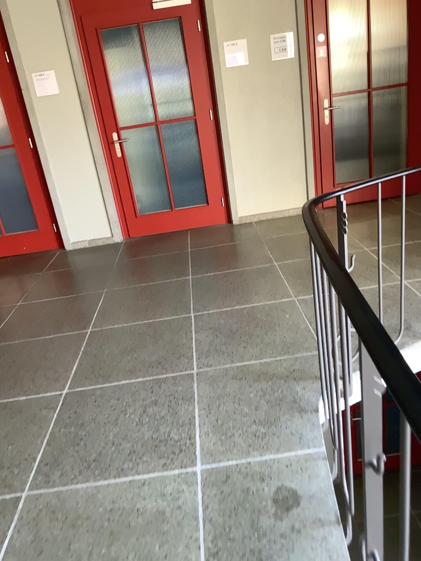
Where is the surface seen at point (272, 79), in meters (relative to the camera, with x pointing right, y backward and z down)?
(0.57, -4.43, -1.90)

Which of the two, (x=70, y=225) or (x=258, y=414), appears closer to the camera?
(x=258, y=414)

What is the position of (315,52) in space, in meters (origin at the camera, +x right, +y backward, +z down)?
(0.97, -4.36, -2.11)

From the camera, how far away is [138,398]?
2.32 meters

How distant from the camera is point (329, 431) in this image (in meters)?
1.49

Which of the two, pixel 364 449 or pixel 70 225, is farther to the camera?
pixel 70 225

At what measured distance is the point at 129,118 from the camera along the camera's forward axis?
15.1 feet

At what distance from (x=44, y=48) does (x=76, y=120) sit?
2.17 ft

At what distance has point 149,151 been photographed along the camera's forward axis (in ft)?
15.5

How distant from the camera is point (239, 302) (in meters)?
3.17

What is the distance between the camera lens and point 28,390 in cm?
253

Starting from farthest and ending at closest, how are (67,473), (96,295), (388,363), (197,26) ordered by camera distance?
(197,26)
(96,295)
(67,473)
(388,363)

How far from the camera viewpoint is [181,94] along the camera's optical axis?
14.8 ft

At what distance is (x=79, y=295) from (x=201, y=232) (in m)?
1.56

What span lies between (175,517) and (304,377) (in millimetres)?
955

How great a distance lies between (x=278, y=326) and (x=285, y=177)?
2.42 metres

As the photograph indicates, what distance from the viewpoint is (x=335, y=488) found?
1482mm

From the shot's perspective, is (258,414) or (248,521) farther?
(258,414)

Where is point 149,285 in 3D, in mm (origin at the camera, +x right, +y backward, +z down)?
(-491, -3693, 48)

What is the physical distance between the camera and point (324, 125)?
4680mm

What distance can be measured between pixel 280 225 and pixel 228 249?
2.51ft

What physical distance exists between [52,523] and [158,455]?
1.49ft

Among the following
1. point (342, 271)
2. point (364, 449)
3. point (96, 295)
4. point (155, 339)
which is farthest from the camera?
point (96, 295)
